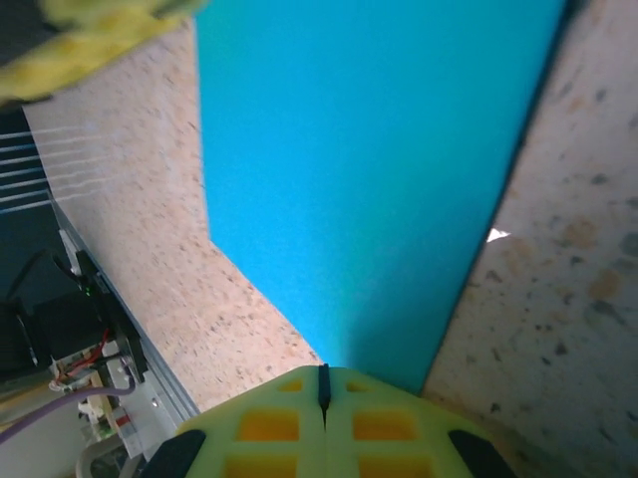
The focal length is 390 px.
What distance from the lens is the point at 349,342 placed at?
0.096 m

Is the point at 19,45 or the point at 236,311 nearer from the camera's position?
the point at 19,45

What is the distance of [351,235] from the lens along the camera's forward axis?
0.084m

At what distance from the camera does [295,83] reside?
0.269ft

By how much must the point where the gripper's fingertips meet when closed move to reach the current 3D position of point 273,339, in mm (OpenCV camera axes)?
(-17, -2, 39)

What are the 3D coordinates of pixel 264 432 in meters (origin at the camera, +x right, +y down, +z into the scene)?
(-0.010, 0.035, 0.071)

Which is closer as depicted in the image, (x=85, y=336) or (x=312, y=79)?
(x=312, y=79)

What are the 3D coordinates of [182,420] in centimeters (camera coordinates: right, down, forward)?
(-11.2, 14.5, 31.6)

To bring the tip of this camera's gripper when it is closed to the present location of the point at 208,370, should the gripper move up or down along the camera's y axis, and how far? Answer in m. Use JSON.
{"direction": "down", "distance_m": 0.034}

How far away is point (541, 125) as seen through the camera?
0.049 meters

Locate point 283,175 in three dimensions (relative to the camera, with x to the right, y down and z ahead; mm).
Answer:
(-9, -17, 96)

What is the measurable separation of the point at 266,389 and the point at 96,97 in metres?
0.204

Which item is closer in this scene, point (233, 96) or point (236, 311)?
point (233, 96)

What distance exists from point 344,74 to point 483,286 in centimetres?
4.5

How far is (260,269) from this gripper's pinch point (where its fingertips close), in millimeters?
44

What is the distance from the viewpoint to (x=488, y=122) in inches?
2.11

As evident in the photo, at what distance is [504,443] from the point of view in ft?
0.227

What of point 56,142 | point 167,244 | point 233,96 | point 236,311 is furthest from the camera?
point 56,142

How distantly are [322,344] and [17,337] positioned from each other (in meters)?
0.392

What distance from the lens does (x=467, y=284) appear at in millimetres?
65

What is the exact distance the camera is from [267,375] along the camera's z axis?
14.6 cm

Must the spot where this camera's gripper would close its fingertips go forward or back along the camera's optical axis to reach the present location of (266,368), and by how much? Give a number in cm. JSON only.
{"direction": "forward", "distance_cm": 5.2}

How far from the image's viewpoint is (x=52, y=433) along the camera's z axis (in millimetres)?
2392

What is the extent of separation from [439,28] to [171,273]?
0.597 feet

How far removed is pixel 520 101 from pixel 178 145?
12.1 cm

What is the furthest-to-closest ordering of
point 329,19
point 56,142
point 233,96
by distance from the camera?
point 56,142 > point 233,96 > point 329,19
